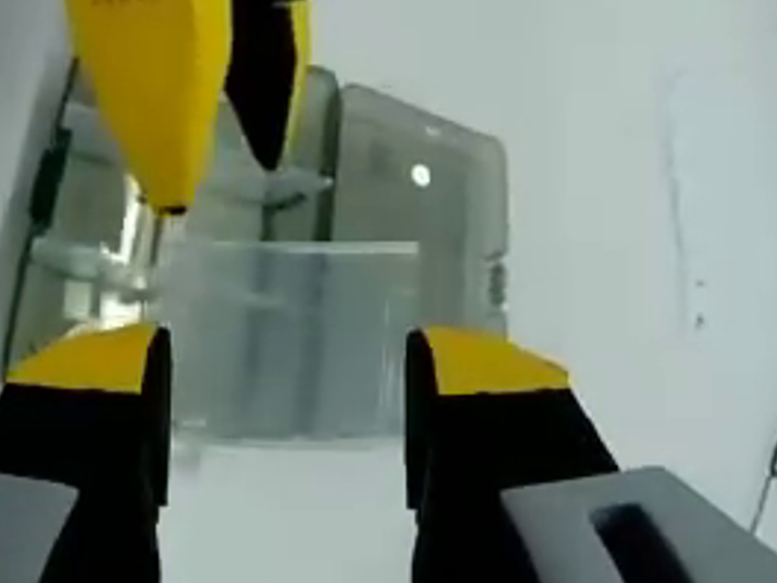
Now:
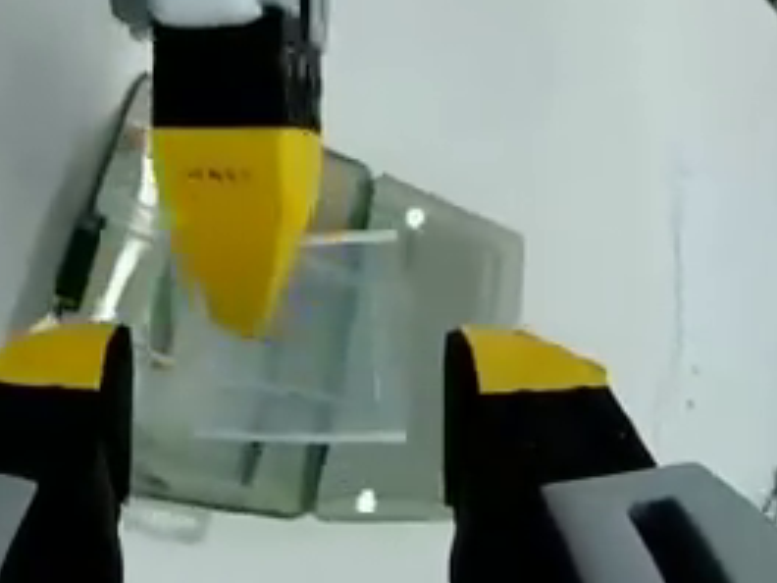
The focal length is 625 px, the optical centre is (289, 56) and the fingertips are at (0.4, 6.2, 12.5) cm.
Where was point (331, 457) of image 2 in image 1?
[324, 379]
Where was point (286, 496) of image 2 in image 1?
[281, 417]
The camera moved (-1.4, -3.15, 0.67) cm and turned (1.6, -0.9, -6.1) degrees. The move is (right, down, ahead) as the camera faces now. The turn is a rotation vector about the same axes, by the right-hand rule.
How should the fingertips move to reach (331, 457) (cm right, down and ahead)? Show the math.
In image 1: (324, 379)
Lens distortion: too large to triangulate
Depth ≈ 22.9 cm
Right of the camera ≈ 1.8 cm
Down from the camera ≈ 17.3 cm
Offset = (right, down, depth) - fingertips = (1.8, 17.3, 22.9) - (0.4, 6.2, 12.5) = (1.4, 11.1, 10.4) cm
Between the fingers? no
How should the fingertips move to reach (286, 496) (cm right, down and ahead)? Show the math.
In image 1: (281, 417)
Lens distortion: too large to triangulate
Depth ≈ 20.5 cm
Right of the camera ≈ -0.1 cm
Down from the camera ≈ 17.6 cm
Offset = (right, down, depth) - fingertips = (-0.1, 17.6, 20.5) - (0.4, 6.2, 12.5) = (-0.5, 11.4, 8.0) cm
Between the fingers? no
